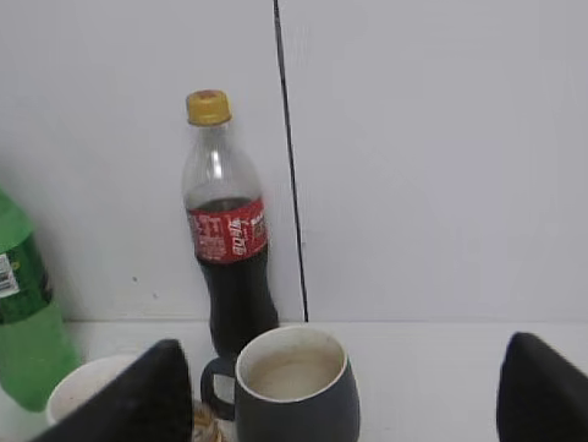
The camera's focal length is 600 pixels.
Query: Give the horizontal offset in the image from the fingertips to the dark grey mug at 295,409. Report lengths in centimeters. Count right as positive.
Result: -2.9
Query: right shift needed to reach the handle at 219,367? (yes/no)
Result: No
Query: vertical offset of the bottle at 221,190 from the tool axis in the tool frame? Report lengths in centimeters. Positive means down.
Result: 6.2
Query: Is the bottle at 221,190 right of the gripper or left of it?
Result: left
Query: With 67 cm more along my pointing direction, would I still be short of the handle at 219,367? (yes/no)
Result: No
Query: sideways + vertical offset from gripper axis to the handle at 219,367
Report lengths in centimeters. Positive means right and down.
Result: -9.4, 19.5
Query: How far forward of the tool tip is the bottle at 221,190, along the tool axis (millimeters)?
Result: 322
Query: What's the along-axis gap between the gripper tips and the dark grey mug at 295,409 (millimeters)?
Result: 202
